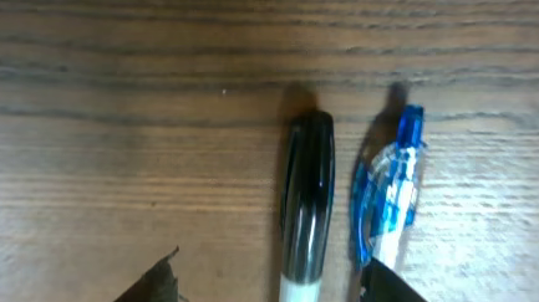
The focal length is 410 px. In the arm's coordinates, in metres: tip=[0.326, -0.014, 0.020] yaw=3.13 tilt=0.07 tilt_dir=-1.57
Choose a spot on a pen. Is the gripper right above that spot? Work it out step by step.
Pen: at (308, 193)
Going straight down, the gripper lands at: (272, 213)
Gap right in the picture: about 0.010 m
Gap up in the picture: about 0.013 m
Picture right, in the arm's axes = (cos(yaw), sin(yaw)) = (cos(3.13), sin(3.13)) = (-1.000, 0.012)
Picture up, in the arm's axes = (-sin(yaw), cos(yaw)) = (-0.012, -1.000)
Move = gap right * picture right + gap up * picture up = 0.010 * (-1.000, 0.012) + 0.013 * (-0.012, -1.000) = (-0.010, -0.013) m
Target = tip + move = (0.326, -0.014) + (-0.010, -0.013) = (0.316, -0.027) m
Length of the move = sqrt((-0.010)^2 + (-0.013)^2) = 0.016 m
Lined up (within 0.02 m)? 0.016 < 0.02, so yes
